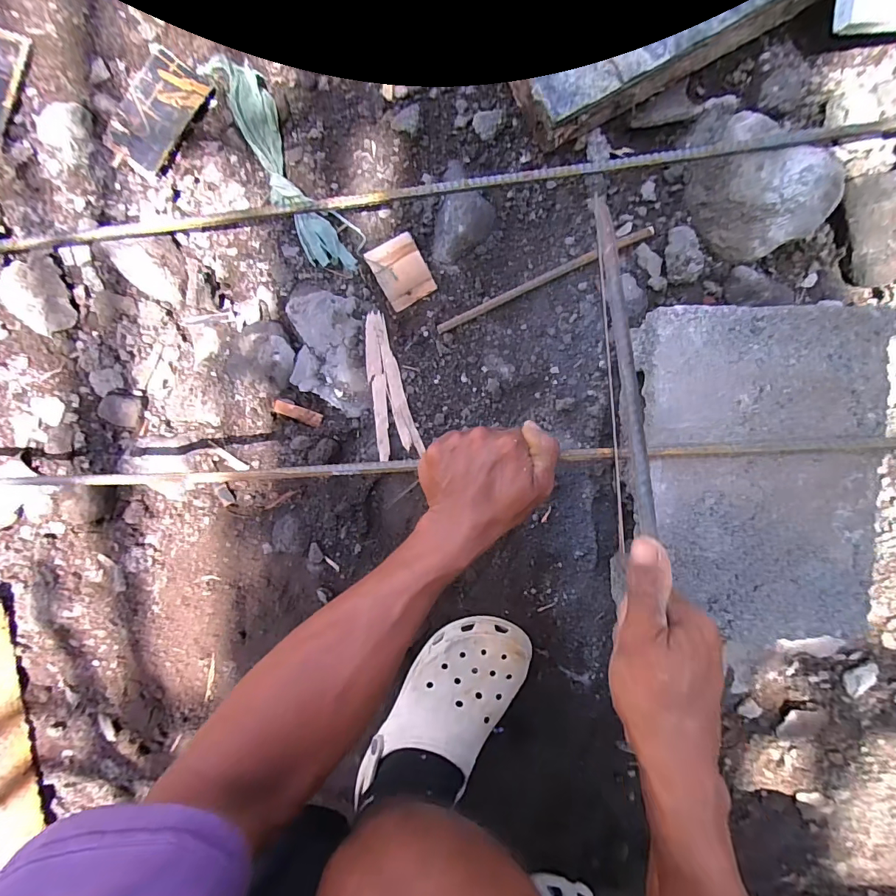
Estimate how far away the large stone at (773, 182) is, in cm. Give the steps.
Edges: (822, 146), (729, 263)
Actual span: about 14.8 cm
Span in pixels = sqrt((822 - 729)^2 + (263 - 146)^2) = 149 px
Focal length: about 440 px
Distance from the camera = focal length * actual span / span in pixels = 440 * 14.8 / 149 = 43.7 cm
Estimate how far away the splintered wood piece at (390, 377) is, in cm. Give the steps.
Edges: (367, 315), (390, 458)
Actual span: about 16.4 cm
Span in pixels = sqrt((390 - 367)^2 + (458 - 315)^2) = 145 px
Distance from the camera = focal length * actual span / span in pixels = 440 * 16.4 / 145 = 49.8 cm
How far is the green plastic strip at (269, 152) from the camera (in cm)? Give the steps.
Edges: (222, 56), (341, 268)
Actual span: about 26.9 cm
Span in pixels = sqrt((341 - 222)^2 + (268 - 56)^2) = 243 px
Distance from the camera = focal length * actual span / span in pixels = 440 * 26.9 / 243 = 48.7 cm
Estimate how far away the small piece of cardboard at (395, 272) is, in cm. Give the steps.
Edges: (385, 242), (418, 301)
Actual span: about 7.6 cm
Span in pixels = sqrt((418 - 385)^2 + (301 - 242)^2) = 68 px
Distance from the camera = focal length * actual span / span in pixels = 440 * 7.6 / 68 = 49.2 cm
